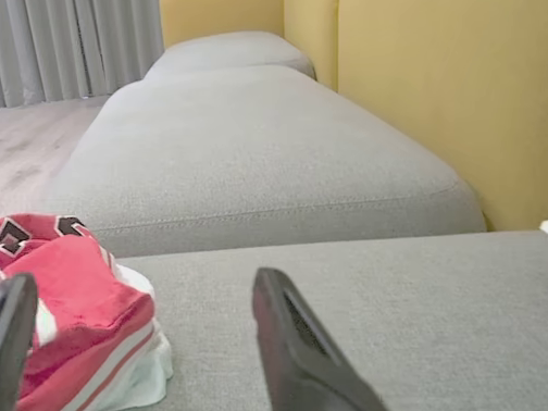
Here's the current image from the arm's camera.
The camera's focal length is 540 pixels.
measured depth of the point at column 224, row 288	37.8 centimetres
distance the point at column 321, row 239 to the point at column 474, row 85	29.2 centimetres
measured distance the point at column 375, row 85 to the point at column 493, row 126	54.5 centimetres
the point at column 493, row 126 distance from viewpoint	71.4 centimetres
depth order the point at column 375, row 85 vs the point at column 474, row 85 - farther	The point at column 375, row 85
camera depth of the point at column 321, row 239	64.4 centimetres
